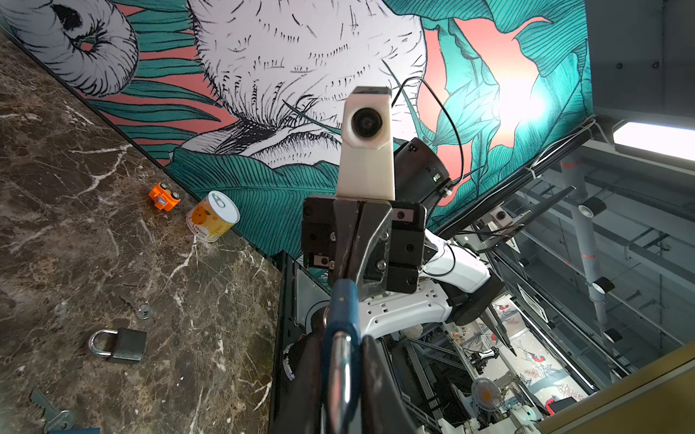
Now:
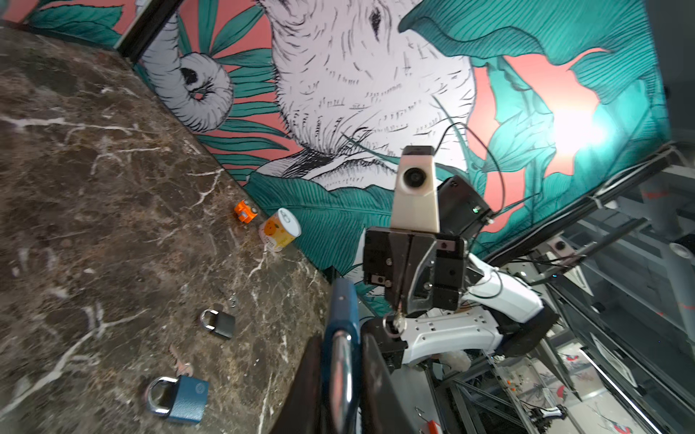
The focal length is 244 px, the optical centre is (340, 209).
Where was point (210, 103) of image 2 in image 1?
[106, 57]
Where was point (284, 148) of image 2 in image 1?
[214, 118]
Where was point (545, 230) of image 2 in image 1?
[488, 202]
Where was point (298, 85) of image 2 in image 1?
[225, 39]
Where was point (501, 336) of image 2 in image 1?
[450, 308]
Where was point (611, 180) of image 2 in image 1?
[544, 152]
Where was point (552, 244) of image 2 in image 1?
[494, 214]
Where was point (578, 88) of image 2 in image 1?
[521, 59]
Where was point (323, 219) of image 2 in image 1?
[268, 201]
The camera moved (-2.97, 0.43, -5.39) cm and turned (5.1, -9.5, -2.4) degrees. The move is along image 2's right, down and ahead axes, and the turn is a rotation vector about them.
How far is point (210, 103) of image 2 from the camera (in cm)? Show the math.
In image 1: (106, 57)
Lens distortion: small, but non-square pixels can throw off triangulation
Depth ≈ 62.0 cm
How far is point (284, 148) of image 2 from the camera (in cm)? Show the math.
In image 1: (214, 118)
Lens distortion: small
With the camera's turn undone = (214, 118) rotated by (-5.1, 9.5, 2.4) degrees = (267, 143)
Shift in x = 267 - 284 = -17 px
Pixels from centre = 267 - 340 = -73 px
Depth = (focal length * move right - pixels from centre * move ahead) / shift = (244 * (-2.97) - (-73) * (-5.39)) / (-17) = (-724.68 - 393.47) / (-17) = -1118.15 / (-17) = 65.8 cm
